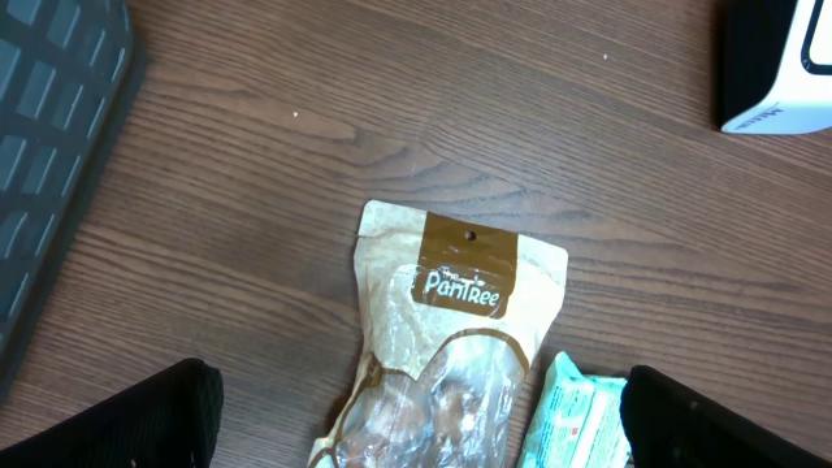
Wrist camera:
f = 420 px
Operator: Is the white barcode scanner found on the right side of the jaws from the camera's view? Return a boolean.
Robot: True
Operator: Based on the hand-eye camera, up or down to aim at the white barcode scanner?
Robot: Up.
Operator: For this image, determine the depth of the white barcode scanner. In metres, please. A rough figure will do.
Robot: 0.28 meters.
